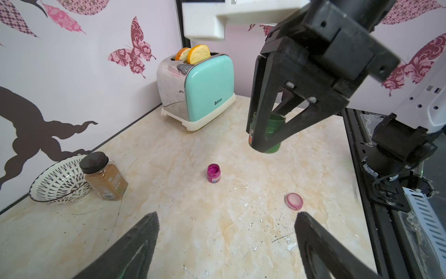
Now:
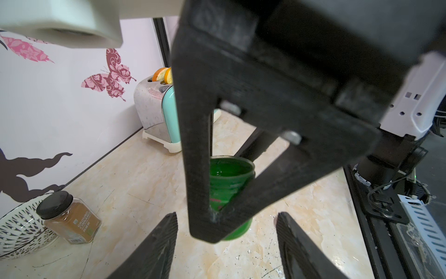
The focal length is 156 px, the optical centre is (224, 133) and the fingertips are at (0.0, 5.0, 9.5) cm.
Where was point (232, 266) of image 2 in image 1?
[246, 231]
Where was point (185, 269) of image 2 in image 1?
[204, 229]
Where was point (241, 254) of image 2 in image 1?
[254, 222]
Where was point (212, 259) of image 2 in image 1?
[228, 223]
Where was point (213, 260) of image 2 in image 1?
[229, 224]
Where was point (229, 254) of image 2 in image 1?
[243, 221]
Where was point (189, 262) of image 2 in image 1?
[207, 223]
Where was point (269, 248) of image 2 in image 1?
[279, 220]
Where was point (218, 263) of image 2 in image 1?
[234, 227]
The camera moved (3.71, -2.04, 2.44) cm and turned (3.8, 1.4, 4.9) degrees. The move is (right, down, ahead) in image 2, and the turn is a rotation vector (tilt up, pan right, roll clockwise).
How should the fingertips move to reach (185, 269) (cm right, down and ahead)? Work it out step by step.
Same point in image 1: (204, 229)
Lens distortion: small
Corrected for the turn = (204, 229) rotated by (-3.8, -1.4, -4.9) degrees = (208, 246)
Shift in x = 208 - 185 = 23 px
Pixels from centre = 208 - 224 = -16 px
Depth = (focal length * move right - pixels from centre * move ahead) / shift = (156 * 3.71 - (-16) * 2.44) / 23 = (578.76 - (-39.04)) / 23 = 617.8 / 23 = 26.9 cm
Right of the camera ~ -6.8 cm
Down from the camera ~ 22.0 cm
Offset = (right, down, depth) - fingertips = (-6.8, 22.0, 26.9) - (0.0, 5.0, 9.5) = (-6.8, 17.0, 17.4) cm
Would the fingertips close on that exact spot? no
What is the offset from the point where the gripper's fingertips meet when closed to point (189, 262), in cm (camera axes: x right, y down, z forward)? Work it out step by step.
Same point in image 1: (207, 223)
Lens distortion: small, but non-square pixels can throw off triangulation
Estimated depth ~ 27.8 cm
Right of the camera ~ -6.4 cm
Down from the camera ~ 21.5 cm
Offset = (right, down, depth) - fingertips = (-6.4, 21.5, 27.8) - (0.0, 5.0, 9.5) = (-6.4, 16.5, 18.3) cm
Would the fingertips close on that exact spot? no
